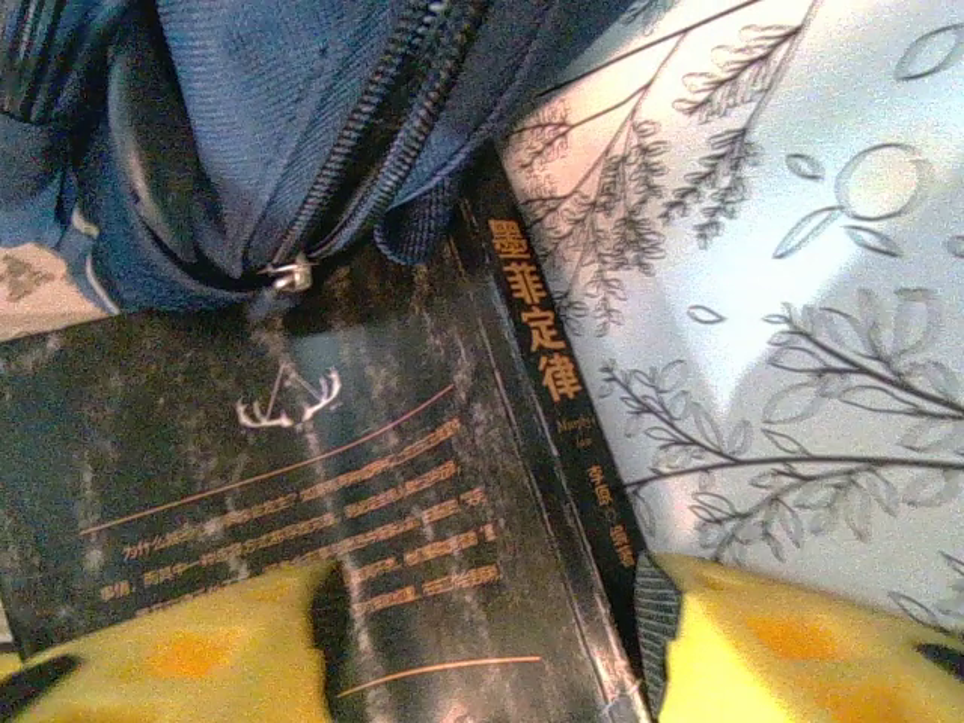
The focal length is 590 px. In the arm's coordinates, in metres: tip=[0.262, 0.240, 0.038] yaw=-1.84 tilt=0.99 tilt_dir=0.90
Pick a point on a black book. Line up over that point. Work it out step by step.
Black book: at (402, 430)
Going straight down, the gripper lands at: (542, 567)
Error right in the image ≈ -0.034 m
Error up in the image ≈ 0.020 m
Image right, in the arm's axes = (cos(yaw), sin(yaw)) = (cos(-1.84), sin(-1.84)) = (-0.266, -0.964)
Image up, in the arm's axes = (-sin(yaw), cos(yaw)) = (0.964, -0.266)
Move = error right × image right + error up × image up = -0.034 × (-0.266, -0.964) + 0.020 × (0.964, -0.266) = (0.028, 0.027) m
Target = tip + move = (0.262, 0.240) + (0.028, 0.027) = (0.290, 0.267) m
Length of the move = √(0.028² + 0.027²) = 0.039 m
Lined up already (within 0.02 m)? 0.039 ≥ 0.02, so no
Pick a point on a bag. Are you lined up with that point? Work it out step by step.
Bag: at (219, 143)
Going straight down, the gripper lands at: (542, 567)
Error right in the image ≈ -0.023 m
Error up in the image ≈ 0.069 m
Image right, in the arm's axes = (cos(yaw), sin(yaw)) = (cos(-1.84), sin(-1.84)) = (-0.266, -0.964)
Image up, in the arm's axes = (-sin(yaw), cos(yaw)) = (0.964, -0.266)
Move = error right × image right + error up × image up = -0.023 × (-0.266, -0.964) + 0.069 × (0.964, -0.266) = (0.073, 0.004) m
Target = tip + move = (0.262, 0.240) + (0.073, 0.004) = (0.335, 0.244) m
Length of the move = √(0.073² + 0.004²) = 0.073 m
Lined up (within 0.02 m)? 0.073 ≥ 0.02, so no
